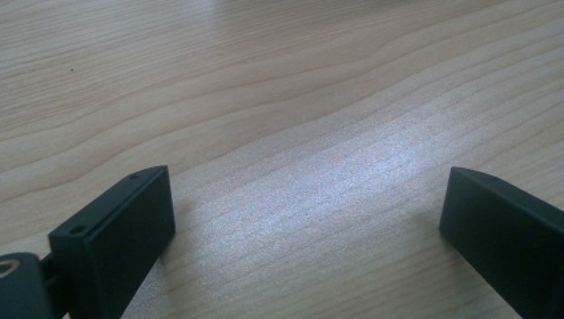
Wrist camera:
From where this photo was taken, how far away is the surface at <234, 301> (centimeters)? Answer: 8.9 cm
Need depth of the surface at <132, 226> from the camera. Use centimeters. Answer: 6.8 cm
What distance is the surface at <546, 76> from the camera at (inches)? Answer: 5.1 in
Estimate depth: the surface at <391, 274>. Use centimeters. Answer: 9.2 cm
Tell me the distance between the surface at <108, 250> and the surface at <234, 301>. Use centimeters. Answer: 4.3 cm
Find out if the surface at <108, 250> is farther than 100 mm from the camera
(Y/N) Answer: N
